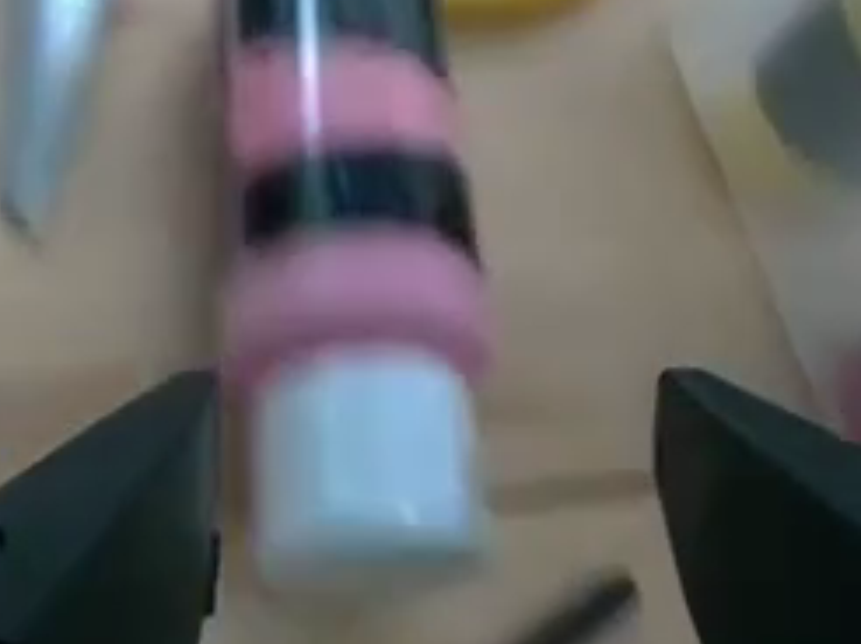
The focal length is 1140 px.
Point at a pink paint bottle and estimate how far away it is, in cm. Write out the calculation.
Pixel: (355, 327)
Opposite edges: (237, 224), (472, 227)
Apparent span = √((472 - 237)² + (227 - 224)²) = 235 px
Real span ≈ 2.8 cm
Distance from the camera = focal length · real span / apparent span = 1140 · 2.8 / 235 = 13.6 cm
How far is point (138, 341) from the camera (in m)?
0.152
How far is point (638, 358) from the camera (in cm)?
18.4
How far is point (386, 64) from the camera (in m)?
0.142
